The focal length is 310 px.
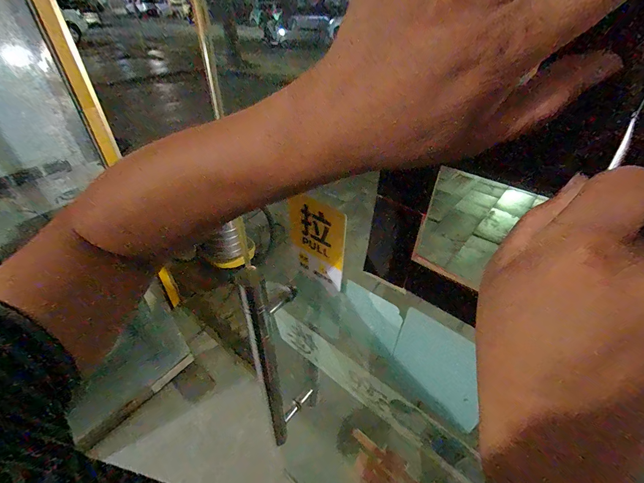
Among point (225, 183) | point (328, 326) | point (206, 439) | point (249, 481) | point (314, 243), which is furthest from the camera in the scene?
point (206, 439)

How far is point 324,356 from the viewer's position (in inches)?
20.42

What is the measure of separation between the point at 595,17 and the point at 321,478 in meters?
1.621

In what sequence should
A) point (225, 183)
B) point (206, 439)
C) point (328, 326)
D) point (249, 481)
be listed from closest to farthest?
point (225, 183)
point (328, 326)
point (249, 481)
point (206, 439)

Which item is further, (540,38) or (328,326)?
(328,326)

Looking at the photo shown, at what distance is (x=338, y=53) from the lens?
15.2cm

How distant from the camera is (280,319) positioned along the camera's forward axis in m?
0.560

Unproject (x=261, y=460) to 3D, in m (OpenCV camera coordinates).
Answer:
(-0.270, 0.977, 1.375)

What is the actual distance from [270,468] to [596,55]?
1660 millimetres

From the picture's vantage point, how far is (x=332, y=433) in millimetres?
1392

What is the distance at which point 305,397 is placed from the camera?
2.459 feet

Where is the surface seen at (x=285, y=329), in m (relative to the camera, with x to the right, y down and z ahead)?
(-0.067, 0.161, 0.565)

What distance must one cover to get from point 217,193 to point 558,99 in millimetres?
246

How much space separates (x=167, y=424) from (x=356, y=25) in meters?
1.860

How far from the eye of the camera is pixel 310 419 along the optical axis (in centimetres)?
141.6

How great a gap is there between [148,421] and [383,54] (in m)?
1.889

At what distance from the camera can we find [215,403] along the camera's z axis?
1576mm

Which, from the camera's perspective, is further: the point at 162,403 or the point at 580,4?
the point at 162,403

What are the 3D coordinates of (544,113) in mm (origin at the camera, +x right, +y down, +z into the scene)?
(106, -61, 147)

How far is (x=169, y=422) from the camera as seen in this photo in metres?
1.515

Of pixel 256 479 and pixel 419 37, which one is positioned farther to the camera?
pixel 256 479

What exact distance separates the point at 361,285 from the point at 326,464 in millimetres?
1325

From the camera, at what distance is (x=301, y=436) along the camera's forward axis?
1.396 meters
